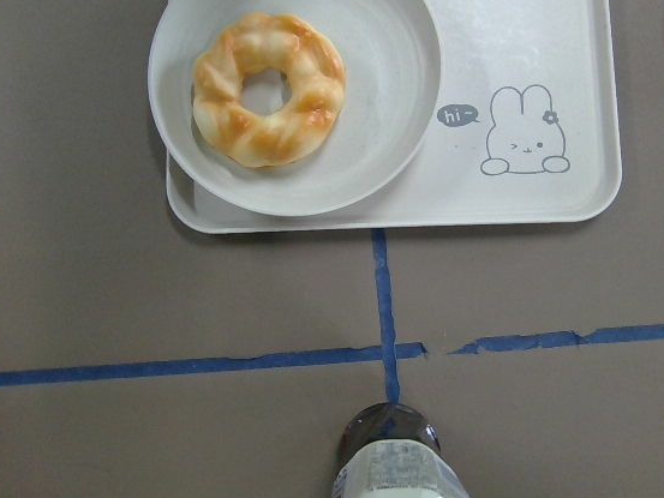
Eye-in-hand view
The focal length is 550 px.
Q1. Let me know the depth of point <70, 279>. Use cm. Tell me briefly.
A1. I'd say 39.8 cm.

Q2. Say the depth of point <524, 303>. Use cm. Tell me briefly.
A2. Approximately 37.7 cm.

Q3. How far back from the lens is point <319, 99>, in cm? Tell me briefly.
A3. About 36.4 cm from the camera.

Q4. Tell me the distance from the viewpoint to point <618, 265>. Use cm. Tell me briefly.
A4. Approximately 37.6 cm.

